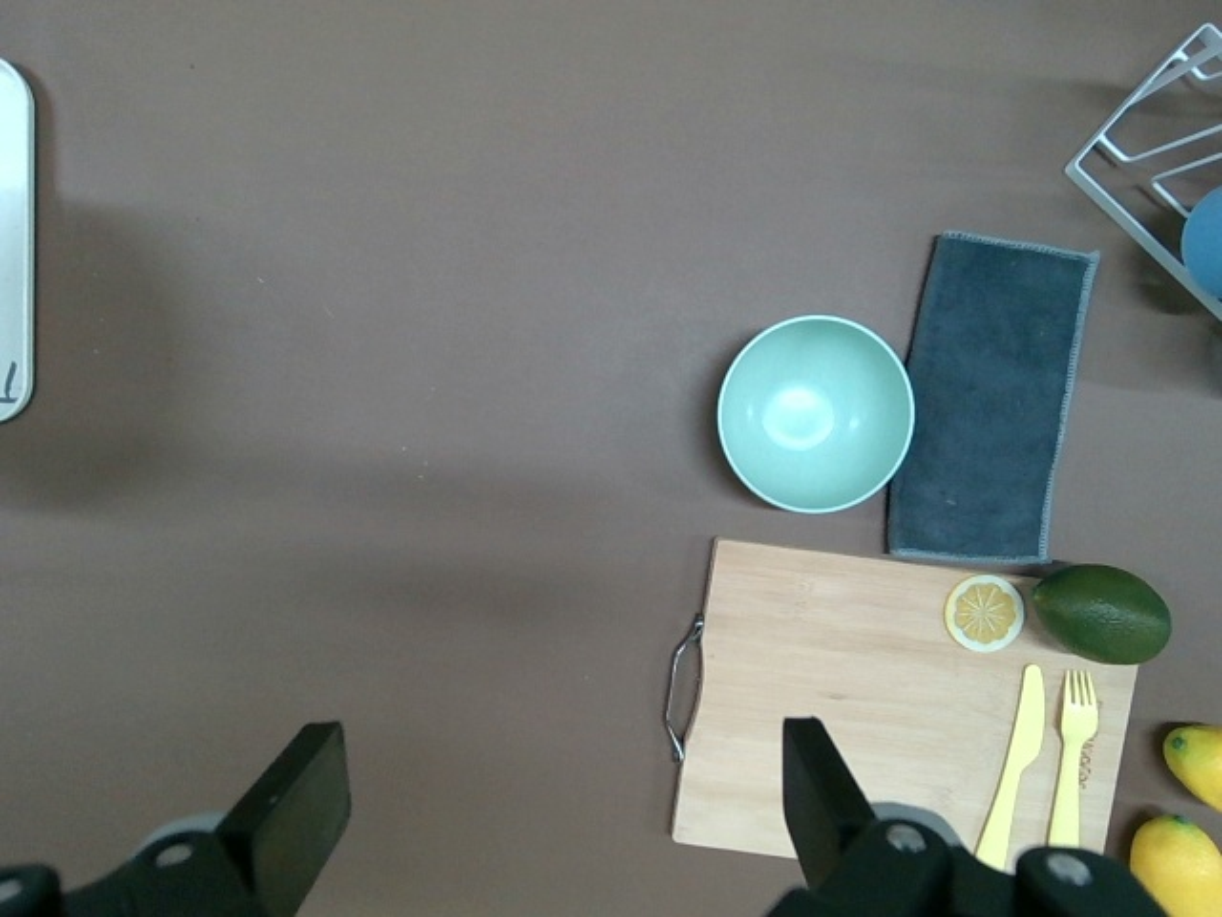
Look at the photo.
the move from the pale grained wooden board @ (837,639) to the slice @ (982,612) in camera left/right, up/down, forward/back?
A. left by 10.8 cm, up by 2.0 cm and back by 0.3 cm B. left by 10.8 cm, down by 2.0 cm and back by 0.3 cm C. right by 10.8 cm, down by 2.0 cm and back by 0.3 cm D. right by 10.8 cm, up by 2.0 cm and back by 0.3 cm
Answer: D
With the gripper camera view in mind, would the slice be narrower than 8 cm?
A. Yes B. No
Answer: A
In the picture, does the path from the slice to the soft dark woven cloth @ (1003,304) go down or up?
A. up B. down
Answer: A
